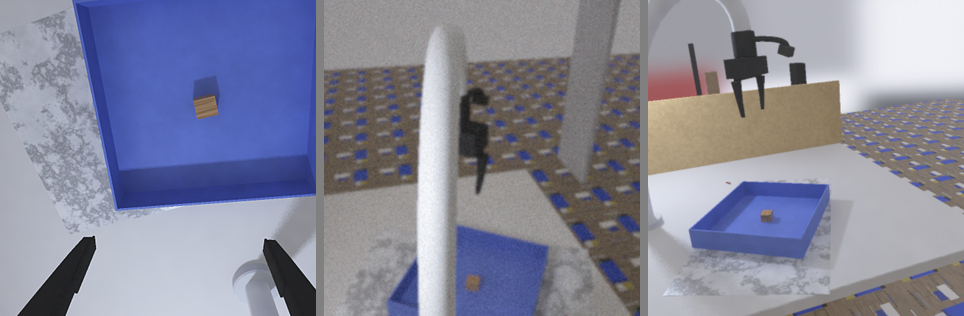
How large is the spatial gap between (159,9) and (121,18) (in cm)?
5.4

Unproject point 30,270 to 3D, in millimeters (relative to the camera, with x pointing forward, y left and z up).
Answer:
(601, 254, -225)

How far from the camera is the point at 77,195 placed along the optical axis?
52.7 centimetres

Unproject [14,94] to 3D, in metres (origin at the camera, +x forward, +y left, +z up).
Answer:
(0.469, 0.222, 0.099)

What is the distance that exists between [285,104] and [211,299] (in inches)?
16.27

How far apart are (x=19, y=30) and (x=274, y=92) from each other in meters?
0.384

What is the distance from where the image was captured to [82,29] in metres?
0.380

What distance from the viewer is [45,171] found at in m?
0.515

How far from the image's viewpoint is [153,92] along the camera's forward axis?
0.445 metres

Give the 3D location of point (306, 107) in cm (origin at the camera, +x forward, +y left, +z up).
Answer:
(43.2, -22.7, 7.7)

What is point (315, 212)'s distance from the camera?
0.500 metres

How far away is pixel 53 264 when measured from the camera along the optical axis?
59.0 cm

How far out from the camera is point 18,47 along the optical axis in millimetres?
442

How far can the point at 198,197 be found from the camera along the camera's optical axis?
1.529ft

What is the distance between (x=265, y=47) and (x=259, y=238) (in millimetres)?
331

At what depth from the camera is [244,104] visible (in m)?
0.439
